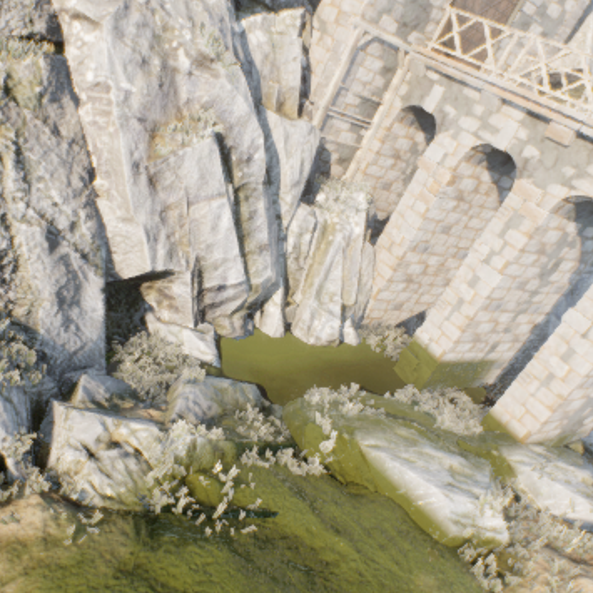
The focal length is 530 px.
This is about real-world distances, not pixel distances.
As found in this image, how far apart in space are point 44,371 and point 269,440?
4618mm

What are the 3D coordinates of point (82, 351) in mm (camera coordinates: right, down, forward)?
(-4579, 1174, 11024)

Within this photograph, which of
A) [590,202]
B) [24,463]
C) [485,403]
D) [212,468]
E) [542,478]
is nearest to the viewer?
[24,463]

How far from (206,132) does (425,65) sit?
25.3 ft

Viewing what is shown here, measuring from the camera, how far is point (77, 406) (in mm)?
9791

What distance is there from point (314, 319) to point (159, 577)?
383 inches

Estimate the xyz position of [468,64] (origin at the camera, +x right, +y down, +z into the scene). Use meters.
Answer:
(5.71, -7.84, 18.58)

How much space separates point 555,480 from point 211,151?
1062cm

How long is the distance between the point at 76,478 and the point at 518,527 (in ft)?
27.2

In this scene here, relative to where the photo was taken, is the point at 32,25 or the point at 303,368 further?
the point at 303,368

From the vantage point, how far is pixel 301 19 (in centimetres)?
1581

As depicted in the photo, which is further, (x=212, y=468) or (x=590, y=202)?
(x=590, y=202)

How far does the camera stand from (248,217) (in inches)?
549

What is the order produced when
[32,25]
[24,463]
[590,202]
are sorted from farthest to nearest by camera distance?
[590,202] > [32,25] > [24,463]

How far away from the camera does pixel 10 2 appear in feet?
33.6

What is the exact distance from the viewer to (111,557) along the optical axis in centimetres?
737

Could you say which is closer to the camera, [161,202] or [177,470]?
[177,470]

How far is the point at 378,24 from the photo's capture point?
51.1ft

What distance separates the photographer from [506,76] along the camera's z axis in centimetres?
1416

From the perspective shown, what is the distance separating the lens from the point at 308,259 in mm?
16439

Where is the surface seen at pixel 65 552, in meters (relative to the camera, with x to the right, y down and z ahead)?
(-3.28, 3.62, 7.31)

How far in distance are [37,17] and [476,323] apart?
13019mm

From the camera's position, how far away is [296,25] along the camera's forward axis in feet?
51.3
